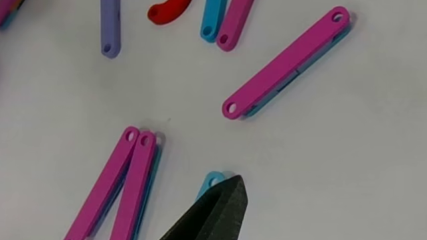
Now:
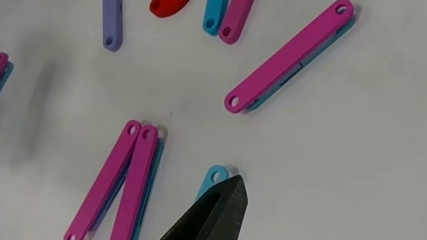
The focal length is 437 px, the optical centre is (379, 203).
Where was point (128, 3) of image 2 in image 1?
[126, 11]
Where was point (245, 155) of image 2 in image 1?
[243, 161]
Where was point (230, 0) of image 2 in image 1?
[227, 8]
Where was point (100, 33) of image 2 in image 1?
[97, 40]
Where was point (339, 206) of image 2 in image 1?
[336, 211]
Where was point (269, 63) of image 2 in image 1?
[266, 69]
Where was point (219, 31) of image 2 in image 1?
[217, 39]
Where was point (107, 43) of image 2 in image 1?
[105, 50]
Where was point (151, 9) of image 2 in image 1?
[149, 16]
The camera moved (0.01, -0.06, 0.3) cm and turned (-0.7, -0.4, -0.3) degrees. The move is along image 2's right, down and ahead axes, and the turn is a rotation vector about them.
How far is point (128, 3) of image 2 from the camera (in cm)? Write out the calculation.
Same point in image 1: (126, 11)
Lens distortion: small
Corrected for the turn = (126, 11) rotated by (0.7, 0.4, 0.3) degrees = (130, 4)
Parallax in x = 130 − 128 = 2 px, too small to triangulate
Depth ≈ 44.2 cm
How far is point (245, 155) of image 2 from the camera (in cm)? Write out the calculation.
Same point in image 1: (243, 161)
Lens distortion: small
Corrected for the turn = (243, 161) rotated by (0.7, 0.4, 0.3) degrees = (246, 155)
Parallax in x = 246 − 245 = 1 px, too small to triangulate
Depth ≈ 35.6 cm
